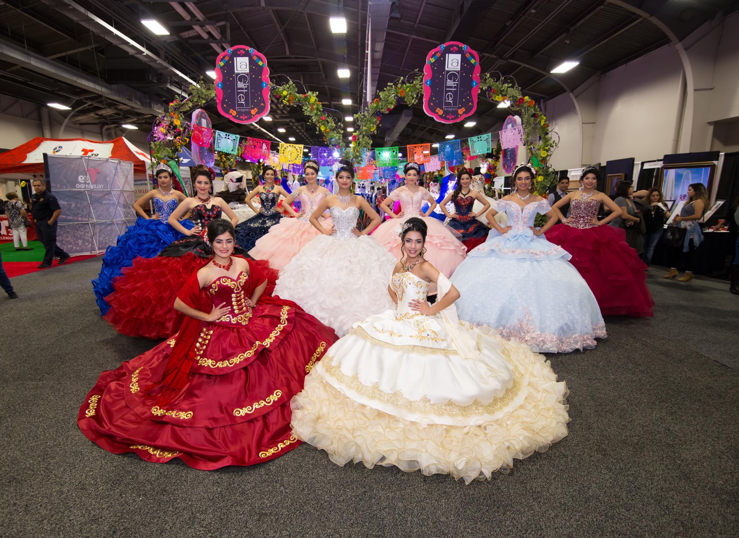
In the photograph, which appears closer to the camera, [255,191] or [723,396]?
[723,396]

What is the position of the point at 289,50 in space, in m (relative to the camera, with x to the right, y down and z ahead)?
(-2.90, -7.87, 13.23)

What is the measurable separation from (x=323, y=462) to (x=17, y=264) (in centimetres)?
1215

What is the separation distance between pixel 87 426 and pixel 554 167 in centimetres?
1737

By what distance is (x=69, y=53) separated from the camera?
11.3 m

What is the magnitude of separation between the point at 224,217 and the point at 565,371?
6685mm

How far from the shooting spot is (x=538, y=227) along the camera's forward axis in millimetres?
6645

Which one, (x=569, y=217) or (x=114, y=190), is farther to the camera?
(x=114, y=190)

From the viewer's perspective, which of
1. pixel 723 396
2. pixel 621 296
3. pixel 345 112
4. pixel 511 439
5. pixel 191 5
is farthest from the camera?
pixel 345 112

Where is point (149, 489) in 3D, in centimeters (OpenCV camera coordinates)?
(-139, 139, 231)

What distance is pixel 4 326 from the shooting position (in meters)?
5.34

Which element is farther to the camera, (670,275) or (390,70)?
(390,70)

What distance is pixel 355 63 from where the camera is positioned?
45.5 ft

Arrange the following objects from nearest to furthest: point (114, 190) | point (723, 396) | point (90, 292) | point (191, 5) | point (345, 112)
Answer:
point (723, 396) < point (90, 292) < point (191, 5) < point (114, 190) < point (345, 112)

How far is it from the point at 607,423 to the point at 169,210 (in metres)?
6.61

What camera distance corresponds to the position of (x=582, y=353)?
4.22 metres

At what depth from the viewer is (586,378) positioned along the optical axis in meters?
3.67

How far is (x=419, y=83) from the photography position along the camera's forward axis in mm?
7191

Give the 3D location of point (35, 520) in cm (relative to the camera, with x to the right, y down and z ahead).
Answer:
(-192, 144, 210)

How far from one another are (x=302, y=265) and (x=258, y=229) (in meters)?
3.18

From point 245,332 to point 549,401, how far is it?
243 centimetres

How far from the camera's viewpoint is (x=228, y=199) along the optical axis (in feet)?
33.9

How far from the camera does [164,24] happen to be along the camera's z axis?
31.0 feet
